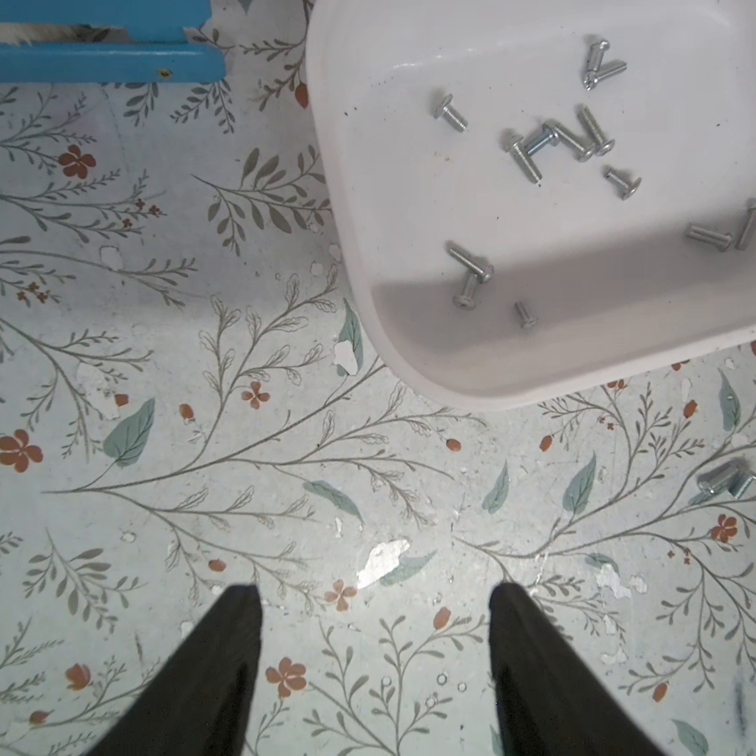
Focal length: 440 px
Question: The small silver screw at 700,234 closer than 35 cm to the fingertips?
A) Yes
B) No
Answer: A) Yes

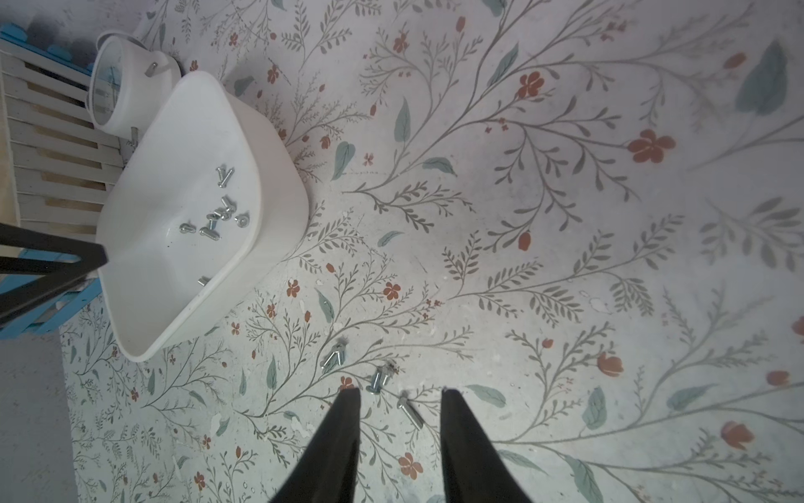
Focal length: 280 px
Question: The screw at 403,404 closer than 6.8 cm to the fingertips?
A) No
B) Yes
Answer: A) No

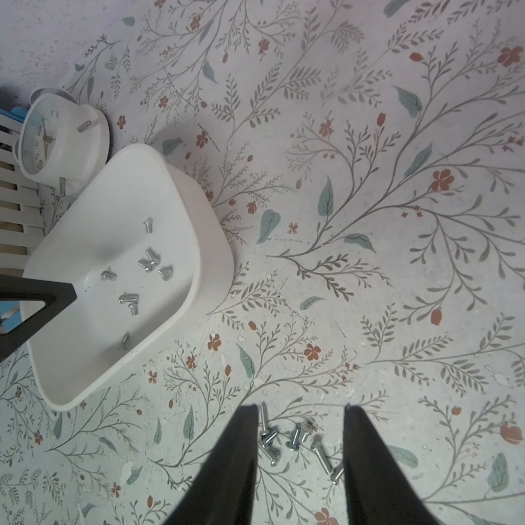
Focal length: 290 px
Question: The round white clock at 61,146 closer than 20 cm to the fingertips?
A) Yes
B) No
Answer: B) No

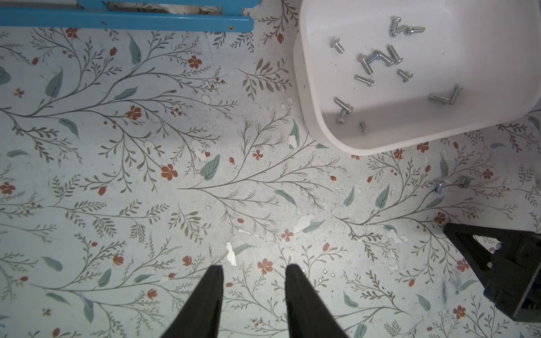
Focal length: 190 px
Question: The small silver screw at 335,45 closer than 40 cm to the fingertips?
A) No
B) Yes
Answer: B) Yes

